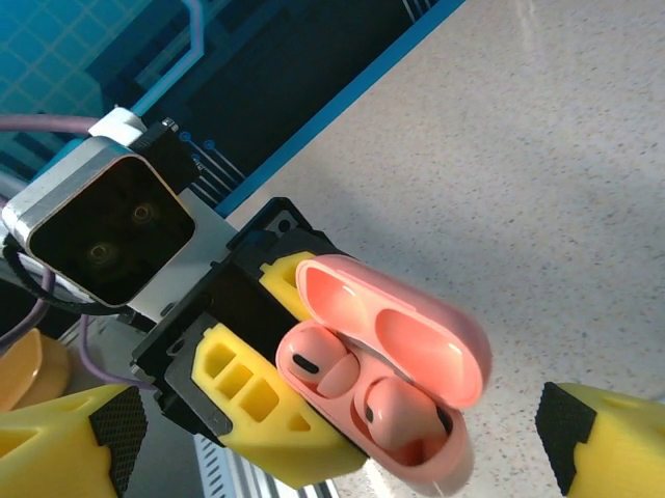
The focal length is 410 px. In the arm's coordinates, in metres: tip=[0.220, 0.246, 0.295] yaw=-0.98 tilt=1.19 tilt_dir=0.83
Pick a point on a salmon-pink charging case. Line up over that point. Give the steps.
Salmon-pink charging case: pixel (416, 343)
Where the gripper would land: (356, 412)
Offset right in the image ~ 0.019 m
Offset up in the image ~ 0.011 m
Image right, in the arm's axes = (cos(yaw), sin(yaw)) = (cos(-0.98), sin(-0.98)) = (0.557, -0.830)
Image up, in the arm's axes = (-sin(yaw), cos(yaw)) = (0.830, 0.557)
Move = offset right * image right + offset up * image up = 0.019 * (0.557, -0.830) + 0.011 * (0.830, 0.557) = (0.020, -0.010) m
New position = tip + move = (0.220, 0.246) + (0.020, -0.010) = (0.240, 0.236) m
Length of the move = sqrt(0.020**2 + (-0.010)**2) = 0.022 m
Lined up to begin with (within 0.02 m)? 0.022 >= 0.02, so no
